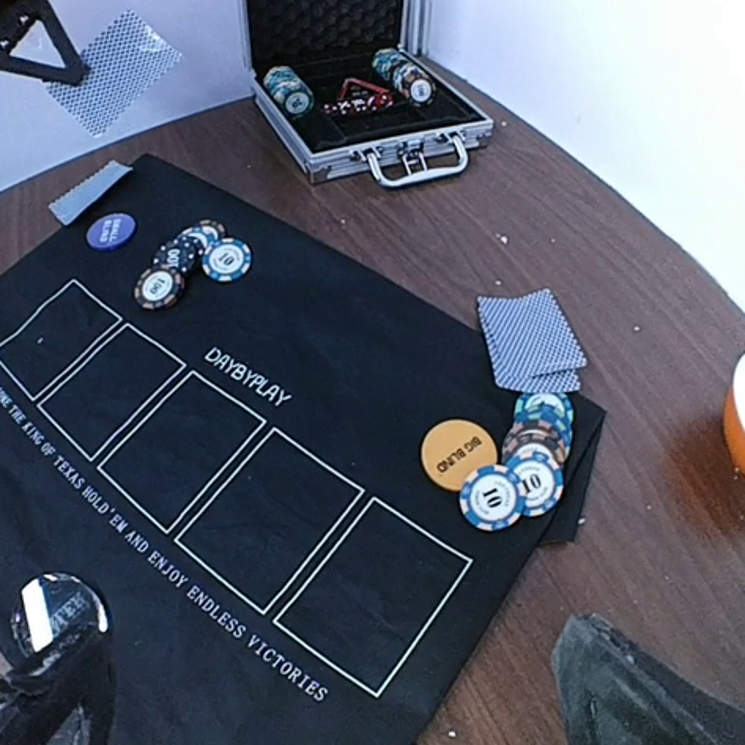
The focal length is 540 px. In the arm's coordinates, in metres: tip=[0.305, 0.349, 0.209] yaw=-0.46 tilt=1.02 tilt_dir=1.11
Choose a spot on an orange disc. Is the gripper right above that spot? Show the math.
Orange disc: at (457, 446)
Going straight down, the gripper lands at: (340, 685)
Gap right in the image ≈ 0.077 m
Gap up in the image ≈ 0.141 m
Image right, in the arm's axes = (cos(yaw), sin(yaw)) = (cos(-0.46), sin(-0.46)) = (0.896, -0.444)
Image up, in the arm's axes = (-sin(yaw), cos(yaw)) = (0.444, 0.896)
Move = gap right · image right + gap up · image up = 0.077 · (0.896, -0.444) + 0.141 · (0.444, 0.896) = (0.132, 0.092) m
Goal = tip + move = (0.305, 0.349) + (0.132, 0.092) = (0.437, 0.441) m
Length of the move = √(0.132² + 0.092²) = 0.161 m
Lined up (within 0.02 m)? 0.161 ≥ 0.02, so no
